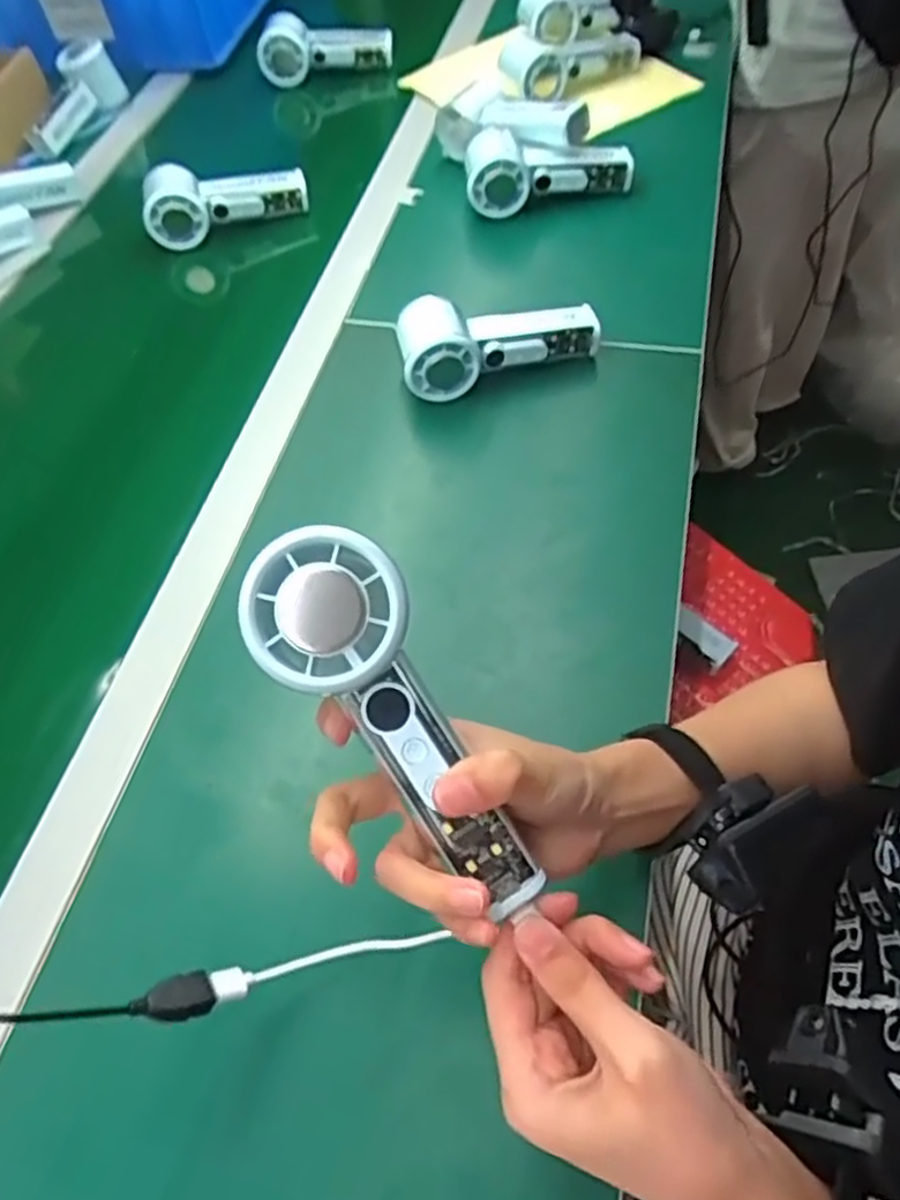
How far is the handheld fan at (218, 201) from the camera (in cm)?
76.8
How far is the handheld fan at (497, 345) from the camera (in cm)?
60.5
